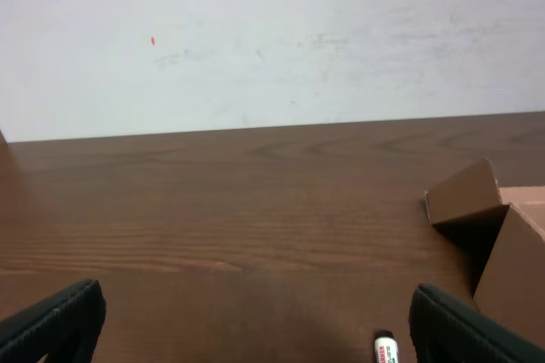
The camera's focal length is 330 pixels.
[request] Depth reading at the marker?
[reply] About 23.9 centimetres
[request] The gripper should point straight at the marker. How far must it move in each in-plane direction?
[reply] Right 9.7 centimetres, down 13.6 centimetres
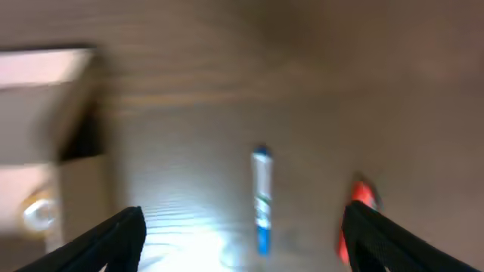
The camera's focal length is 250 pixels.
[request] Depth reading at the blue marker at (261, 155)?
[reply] About 32.5 centimetres
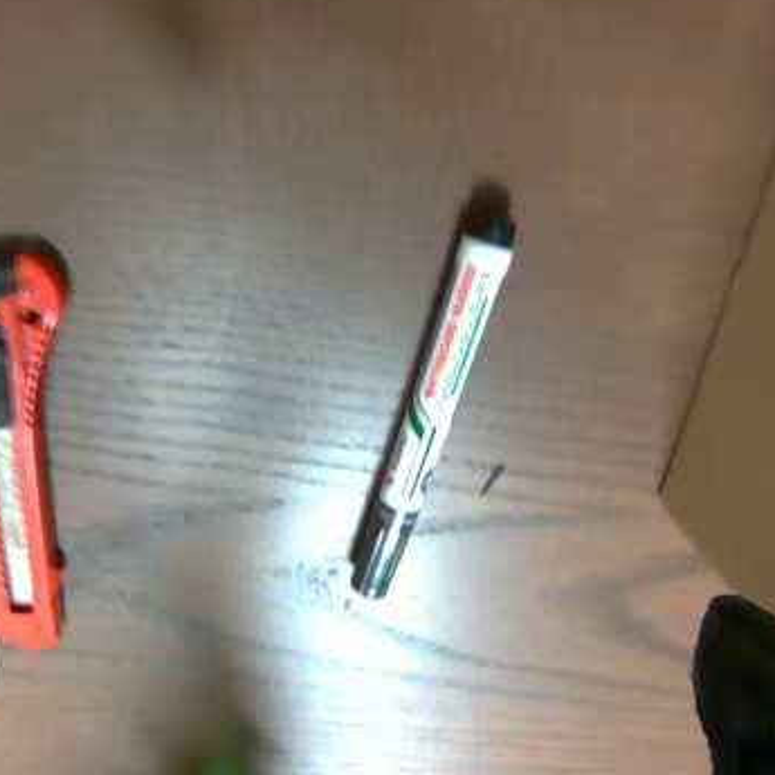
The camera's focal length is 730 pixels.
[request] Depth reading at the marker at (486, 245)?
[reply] About 21.3 centimetres
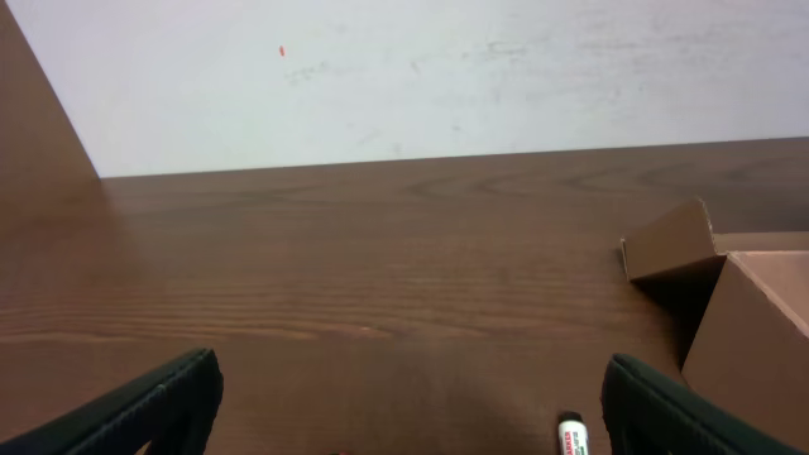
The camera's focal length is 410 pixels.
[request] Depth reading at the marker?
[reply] About 24.0 centimetres
